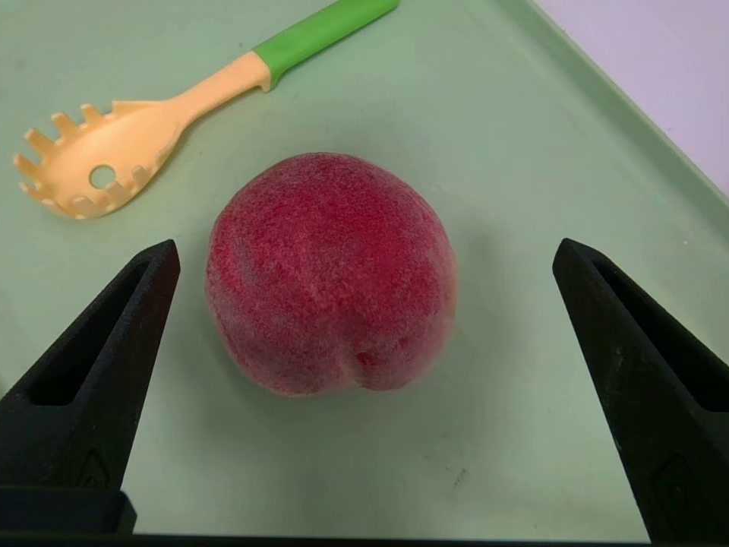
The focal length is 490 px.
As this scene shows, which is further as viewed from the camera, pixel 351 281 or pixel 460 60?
pixel 460 60

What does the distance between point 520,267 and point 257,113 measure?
0.122 meters

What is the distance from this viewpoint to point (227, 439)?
0.160m

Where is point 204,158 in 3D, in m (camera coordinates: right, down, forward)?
(-0.063, -0.045, 0.188)

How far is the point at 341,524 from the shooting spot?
0.520 ft

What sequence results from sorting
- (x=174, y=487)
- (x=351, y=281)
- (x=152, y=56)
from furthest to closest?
(x=152, y=56), (x=174, y=487), (x=351, y=281)

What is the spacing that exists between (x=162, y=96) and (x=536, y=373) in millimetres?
181

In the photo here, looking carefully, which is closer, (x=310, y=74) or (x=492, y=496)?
(x=492, y=496)

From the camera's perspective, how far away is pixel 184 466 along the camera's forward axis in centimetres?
15.5

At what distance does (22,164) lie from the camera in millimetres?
156

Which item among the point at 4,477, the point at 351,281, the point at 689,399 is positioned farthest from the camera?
the point at 351,281

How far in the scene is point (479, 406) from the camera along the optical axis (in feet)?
0.584

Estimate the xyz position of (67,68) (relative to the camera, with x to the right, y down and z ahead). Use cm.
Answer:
(-12.1, -8.4, 19.0)

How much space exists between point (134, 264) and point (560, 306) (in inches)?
6.14

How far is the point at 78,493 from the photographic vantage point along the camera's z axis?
5.5 cm

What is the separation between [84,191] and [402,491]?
0.152 meters

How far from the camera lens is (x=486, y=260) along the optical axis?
0.196m

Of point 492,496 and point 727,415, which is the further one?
point 492,496

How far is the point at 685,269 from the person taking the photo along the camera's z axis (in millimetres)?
210

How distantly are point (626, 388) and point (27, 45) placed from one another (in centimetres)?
23.9

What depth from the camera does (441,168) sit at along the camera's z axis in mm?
205

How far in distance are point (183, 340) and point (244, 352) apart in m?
0.054

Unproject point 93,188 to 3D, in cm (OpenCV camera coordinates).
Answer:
(-9.8, -3.1, 16.9)
